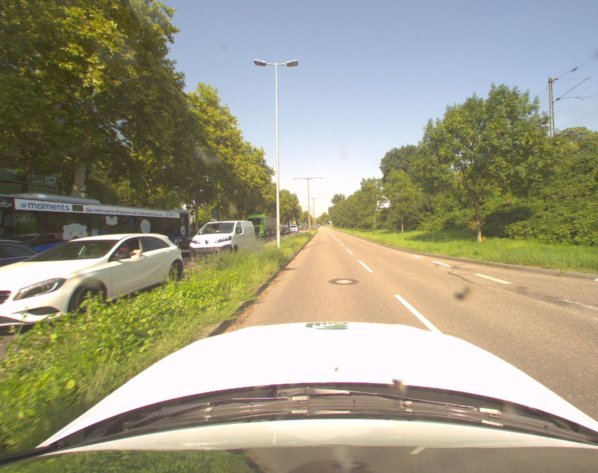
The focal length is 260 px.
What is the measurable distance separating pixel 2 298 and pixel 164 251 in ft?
10.3

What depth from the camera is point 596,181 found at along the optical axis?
44.8 feet

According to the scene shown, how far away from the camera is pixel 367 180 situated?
43530 mm

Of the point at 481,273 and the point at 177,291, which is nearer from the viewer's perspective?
the point at 177,291

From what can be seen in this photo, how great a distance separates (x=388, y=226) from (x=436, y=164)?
3343 cm

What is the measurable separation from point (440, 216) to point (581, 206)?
14.5 metres

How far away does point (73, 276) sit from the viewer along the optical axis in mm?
4820

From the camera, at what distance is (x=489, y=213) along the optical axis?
837 inches

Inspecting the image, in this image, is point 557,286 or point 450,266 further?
point 450,266

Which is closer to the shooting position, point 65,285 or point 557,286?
point 65,285

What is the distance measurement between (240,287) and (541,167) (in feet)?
50.4

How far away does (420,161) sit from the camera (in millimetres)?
14550

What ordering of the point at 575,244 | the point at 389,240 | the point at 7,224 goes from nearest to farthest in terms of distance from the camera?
the point at 7,224
the point at 575,244
the point at 389,240

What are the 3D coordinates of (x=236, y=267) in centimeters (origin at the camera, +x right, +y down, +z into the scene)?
(-154, 76, 686)

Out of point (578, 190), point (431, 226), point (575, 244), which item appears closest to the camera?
point (575, 244)

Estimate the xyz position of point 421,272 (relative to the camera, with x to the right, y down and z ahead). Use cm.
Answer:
(418, 121, 860)

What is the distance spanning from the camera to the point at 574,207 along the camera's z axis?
12.7 metres

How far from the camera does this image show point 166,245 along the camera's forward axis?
7.69 m

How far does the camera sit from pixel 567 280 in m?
6.72

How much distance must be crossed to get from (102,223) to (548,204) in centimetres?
2493

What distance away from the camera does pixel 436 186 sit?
44.4 feet

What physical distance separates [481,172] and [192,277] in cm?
1401

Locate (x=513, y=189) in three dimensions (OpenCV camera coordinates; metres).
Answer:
(10.56, -2.28, 11.82)
